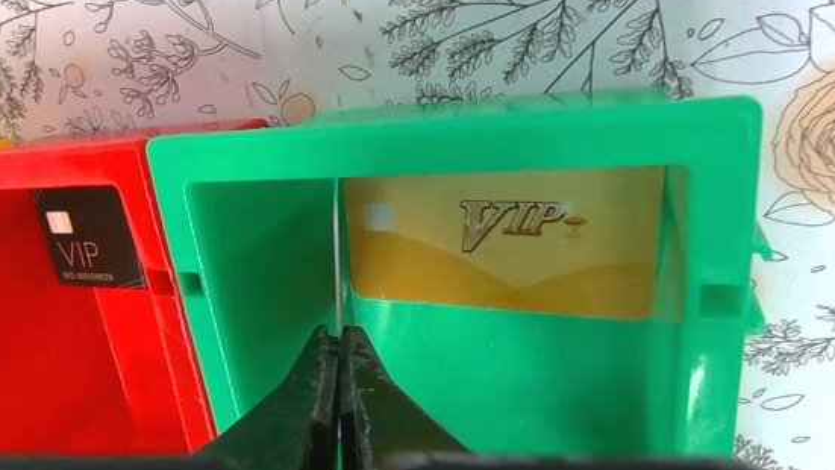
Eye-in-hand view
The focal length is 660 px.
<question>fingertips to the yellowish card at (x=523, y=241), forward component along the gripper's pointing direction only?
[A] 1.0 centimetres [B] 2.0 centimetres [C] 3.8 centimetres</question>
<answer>[C]</answer>
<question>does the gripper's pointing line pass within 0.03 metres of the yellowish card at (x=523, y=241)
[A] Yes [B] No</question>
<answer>[B]</answer>
